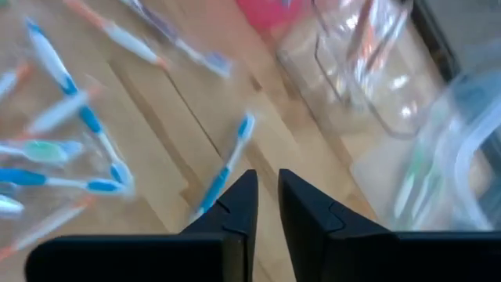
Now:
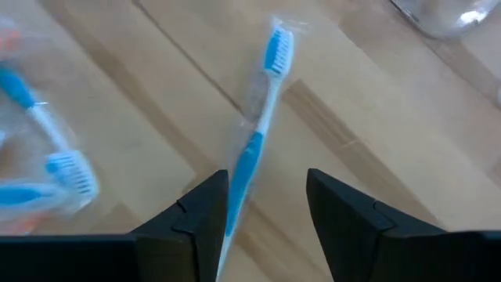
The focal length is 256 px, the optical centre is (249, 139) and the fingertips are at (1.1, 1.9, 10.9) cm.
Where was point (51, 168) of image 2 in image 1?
[113, 171]
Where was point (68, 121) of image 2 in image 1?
[117, 142]
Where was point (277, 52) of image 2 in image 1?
[245, 128]
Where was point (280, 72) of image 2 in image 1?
[245, 138]
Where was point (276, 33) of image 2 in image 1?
[247, 118]
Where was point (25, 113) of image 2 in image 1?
[94, 134]
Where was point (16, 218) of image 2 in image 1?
[82, 195]
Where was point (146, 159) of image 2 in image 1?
[161, 172]
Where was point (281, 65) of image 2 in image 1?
[246, 134]
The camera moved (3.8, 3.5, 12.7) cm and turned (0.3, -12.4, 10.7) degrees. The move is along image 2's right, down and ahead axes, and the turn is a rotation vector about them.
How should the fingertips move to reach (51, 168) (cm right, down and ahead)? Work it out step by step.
Match in image 1: (113, 171)
Lens distortion: small
Corrected for the turn = (113, 171) rotated by (-0.3, 12.4, -10.7) degrees = (185, 188)
Shift in x = 185 - 51 = 134 px
Pixels from centre = 185 - 249 = -64 px
Depth = (focal length × move right - pixels from centre × move ahead) / shift = (256 × 3.8 - (-64) × 12.7) / 134 = (972.8 - (-812.8)) / 134 = 1785.6 / 134 = 13.3 cm
Right of the camera = (x - centre x) × depth / focal length = (51 - 249) × 13.3 / 256 = -10.3 cm
Down from the camera = (y - centre y) × depth / focal length = (168 - 139) × 13.3 / 256 = 1.5 cm
From the fingertips = (right, down, depth) - fingertips = (-10.3, 1.5, 13.3) - (1.1, 1.9, 10.9) = (-11.4, -0.4, 2.4) cm
Between the fingers? no
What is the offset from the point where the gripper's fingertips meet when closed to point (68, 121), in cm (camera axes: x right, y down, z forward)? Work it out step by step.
Match in image 1: (117, 142)
Lens distortion: small
Corrected for the turn = (117, 142) rotated by (-0.3, 12.4, -10.7) degrees = (183, 161)
Shift in x = 183 - 68 = 115 px
Pixels from centre = 183 - 249 = -66 px
Depth = (focal length × move right - pixels from centre × move ahead) / shift = (256 × 3.8 - (-66) × 12.7) / 115 = (972.8 - (-838.2)) / 115 = 1811 / 115 = 15.7 cm
Right of the camera = (x - centre x) × depth / focal length = (68 - 249) × 15.7 / 256 = -11.1 cm
Down from the camera = (y - centre y) × depth / focal length = (121 - 139) × 15.7 / 256 = -1.1 cm
From the fingertips = (right, down, depth) - fingertips = (-11.1, -1.1, 15.7) - (1.1, 1.9, 10.9) = (-12.2, -3.0, 4.8) cm
Between the fingers? no
